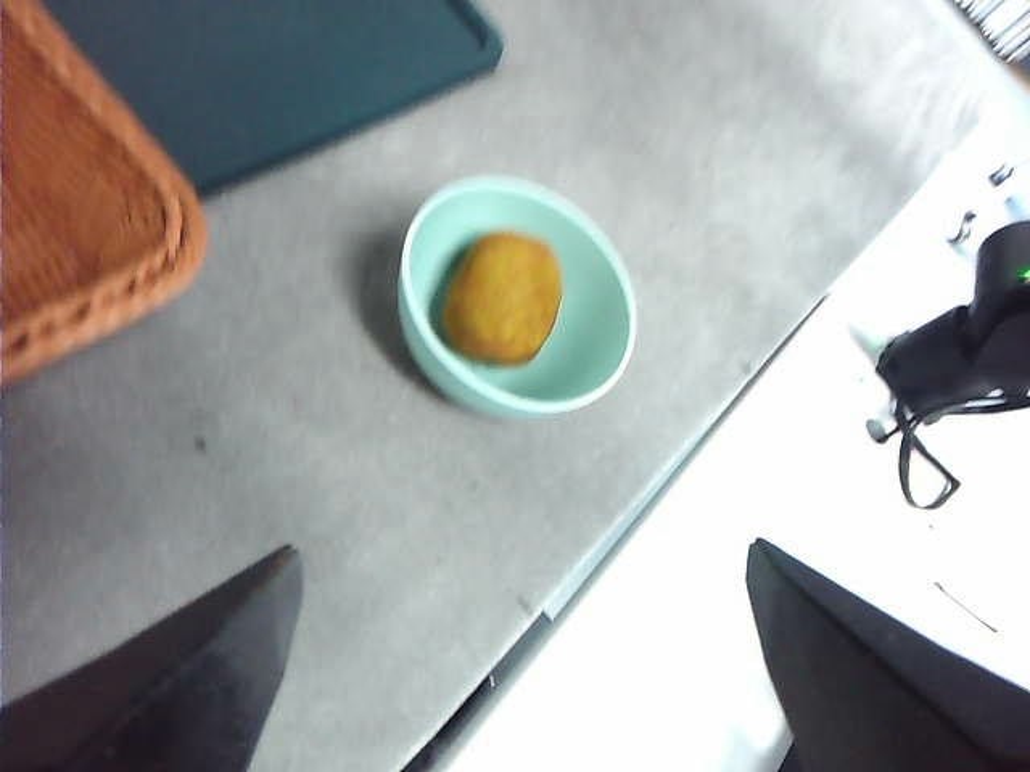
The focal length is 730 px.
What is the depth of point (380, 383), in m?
0.353
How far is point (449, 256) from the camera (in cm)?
37.9
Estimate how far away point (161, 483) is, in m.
0.294
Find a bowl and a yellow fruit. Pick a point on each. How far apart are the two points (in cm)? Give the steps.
Bowl: at (581, 361), depth ≈ 37.5 cm
Yellow fruit: at (502, 301), depth ≈ 35.2 cm
Offset across the image ≈ 4.9 cm
Depth offset = 37.5 − 35.2 = 2.3 cm
Total distance = √(offset across the image² + depth offset²) = √(4.9² + 2.3²) = 5.4 cm
